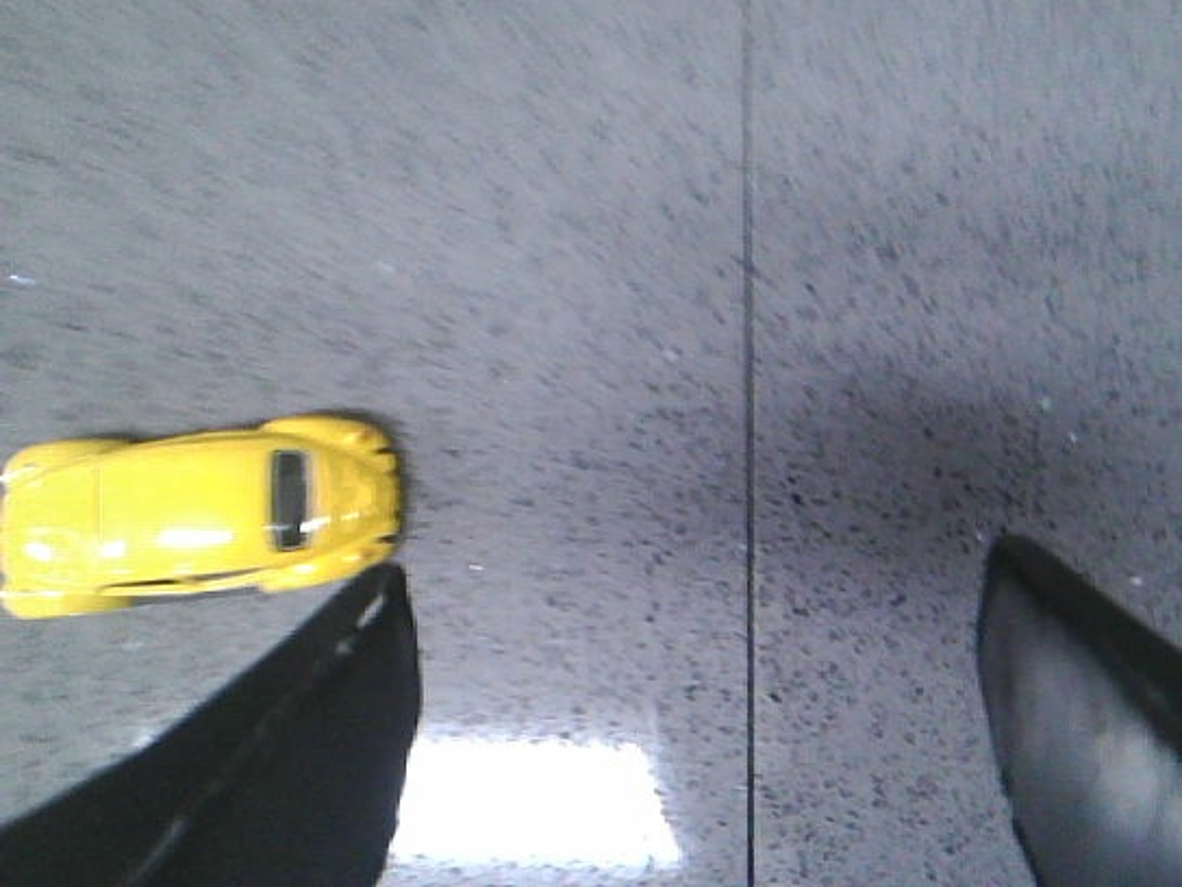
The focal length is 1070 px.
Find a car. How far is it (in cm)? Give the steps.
Location: (283, 505)
Opposite edges: (189, 435), (205, 591)
Size in pixels = √((205 − 189)² + (591 − 435)²) = 157 px
True size ≈ 4.1 cm
Distance = focal length × true size / size in pixels = 1070 × 4.1 / 157 = 27.9 cm
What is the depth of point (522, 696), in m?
0.301
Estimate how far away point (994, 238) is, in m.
0.329
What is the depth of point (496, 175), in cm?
33.0
